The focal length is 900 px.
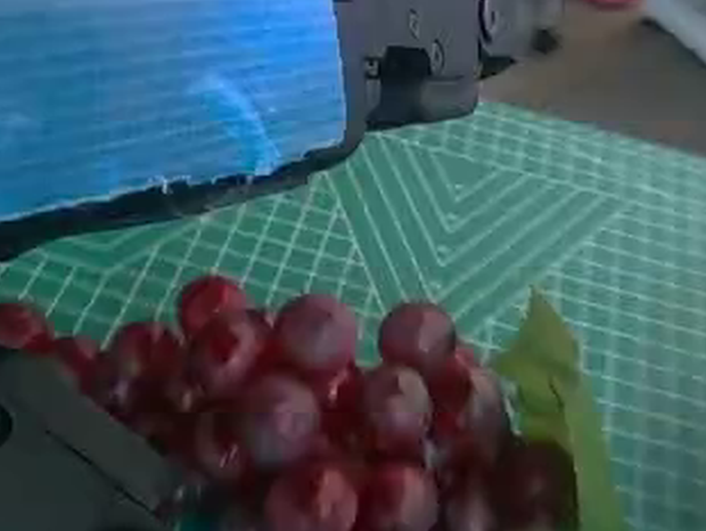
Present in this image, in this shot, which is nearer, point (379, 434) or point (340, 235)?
point (379, 434)

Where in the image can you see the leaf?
(556, 406)

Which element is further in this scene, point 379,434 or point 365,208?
point 365,208

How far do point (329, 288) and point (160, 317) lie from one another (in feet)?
0.173

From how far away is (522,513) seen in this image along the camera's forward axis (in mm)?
179

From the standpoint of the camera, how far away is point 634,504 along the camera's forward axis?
0.236 m

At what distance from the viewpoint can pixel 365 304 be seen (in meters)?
0.276

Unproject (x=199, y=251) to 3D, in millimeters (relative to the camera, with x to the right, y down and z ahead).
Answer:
(-48, -4, 281)

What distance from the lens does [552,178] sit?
1.113 ft

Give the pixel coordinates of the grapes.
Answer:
(319, 454)

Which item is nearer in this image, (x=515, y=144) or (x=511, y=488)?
(x=511, y=488)

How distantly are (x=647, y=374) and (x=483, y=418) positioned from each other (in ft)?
0.349

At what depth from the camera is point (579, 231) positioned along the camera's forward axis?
31.9cm

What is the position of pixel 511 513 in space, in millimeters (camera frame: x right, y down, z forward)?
(33, 51, 180)

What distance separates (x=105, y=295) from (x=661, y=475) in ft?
0.548

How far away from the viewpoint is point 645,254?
1.033ft

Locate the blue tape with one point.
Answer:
[46, 12]

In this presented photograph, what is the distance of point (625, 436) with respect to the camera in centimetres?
25.3

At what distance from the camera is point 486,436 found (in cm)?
18.5

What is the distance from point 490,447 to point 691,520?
8.5 cm
